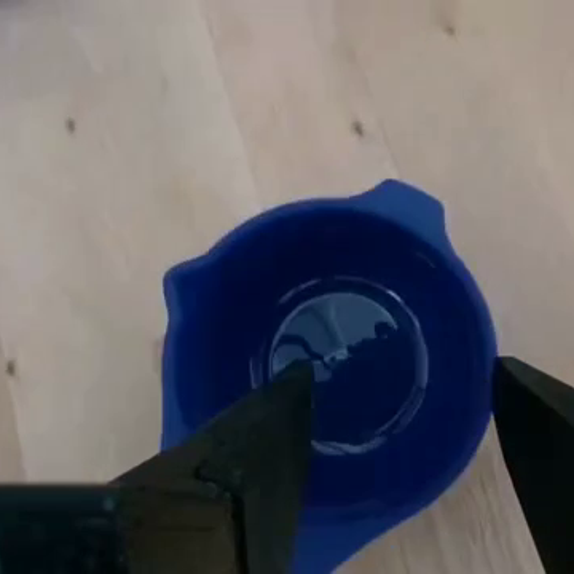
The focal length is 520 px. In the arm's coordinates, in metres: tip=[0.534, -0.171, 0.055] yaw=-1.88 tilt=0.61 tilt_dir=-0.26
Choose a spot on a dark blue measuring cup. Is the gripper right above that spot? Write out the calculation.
Dark blue measuring cup: pixel (335, 359)
Going straight down, the gripper lands at: (394, 390)
Error right in the picture ≈ -0.016 m
Error up in the picture ≈ 0.008 m
Picture right, in the arm's axes = (cos(yaw), sin(yaw)) = (cos(-1.88), sin(-1.88)) = (-0.304, -0.953)
Picture up, in the arm's axes = (-sin(yaw), cos(yaw)) = (0.953, -0.304)
Move = error right × picture right + error up × picture up = -0.016 × (-0.304, -0.953) + 0.008 × (0.953, -0.304) = (0.012, 0.013) m
New position = tip + move = (0.534, -0.171) + (0.012, 0.013) = (0.546, -0.158) m
Distance to move = √(0.012² + 0.013²) = 0.018 m
Lined up (within 0.02 m)? 0.018 < 0.02, so yes
